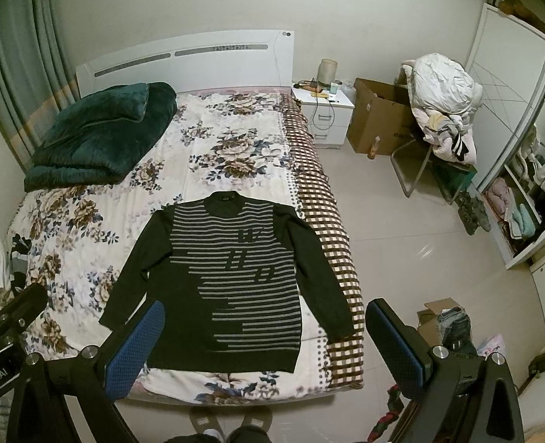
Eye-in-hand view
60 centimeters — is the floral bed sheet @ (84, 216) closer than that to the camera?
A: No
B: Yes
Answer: A
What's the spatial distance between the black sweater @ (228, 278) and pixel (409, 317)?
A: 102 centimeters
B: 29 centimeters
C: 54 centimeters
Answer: A
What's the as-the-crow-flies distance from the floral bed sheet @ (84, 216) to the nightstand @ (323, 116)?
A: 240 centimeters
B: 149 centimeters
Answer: B
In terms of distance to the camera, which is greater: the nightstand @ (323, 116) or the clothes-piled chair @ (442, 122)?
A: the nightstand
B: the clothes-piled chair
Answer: A
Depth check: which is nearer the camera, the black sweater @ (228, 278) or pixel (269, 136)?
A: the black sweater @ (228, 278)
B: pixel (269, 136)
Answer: A
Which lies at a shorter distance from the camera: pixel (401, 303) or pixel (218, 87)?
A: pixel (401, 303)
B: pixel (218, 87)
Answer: A
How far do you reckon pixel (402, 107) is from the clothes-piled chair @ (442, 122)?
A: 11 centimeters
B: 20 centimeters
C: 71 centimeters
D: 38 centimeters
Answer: D
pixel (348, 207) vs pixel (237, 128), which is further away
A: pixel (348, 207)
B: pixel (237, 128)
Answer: A
